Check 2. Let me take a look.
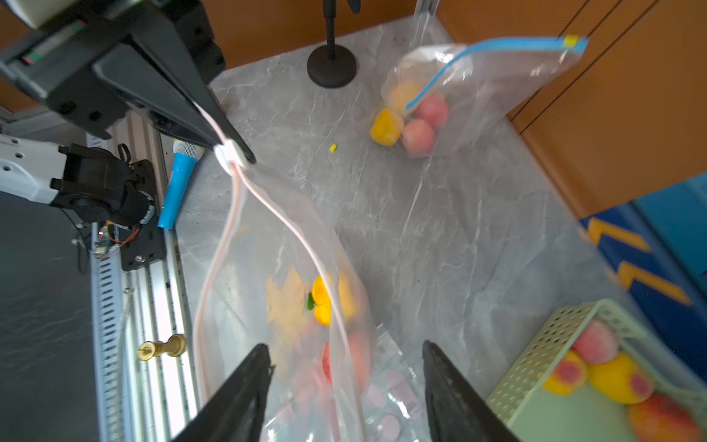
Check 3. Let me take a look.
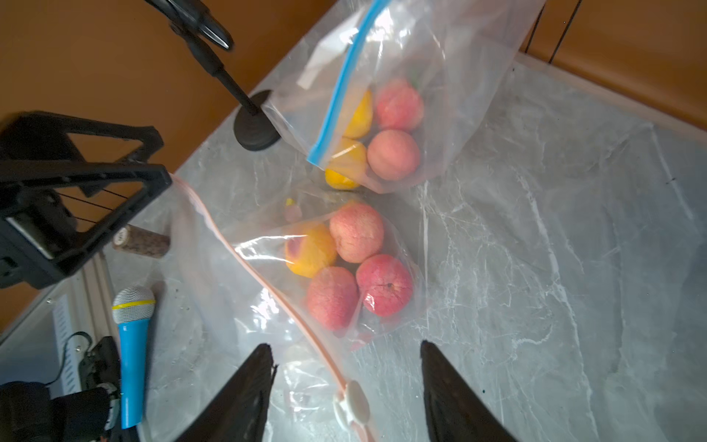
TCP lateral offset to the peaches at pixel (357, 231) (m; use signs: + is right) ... 0.011
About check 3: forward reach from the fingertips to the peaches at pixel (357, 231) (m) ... 0.183
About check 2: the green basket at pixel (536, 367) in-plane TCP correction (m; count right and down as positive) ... [0.263, 0.242]
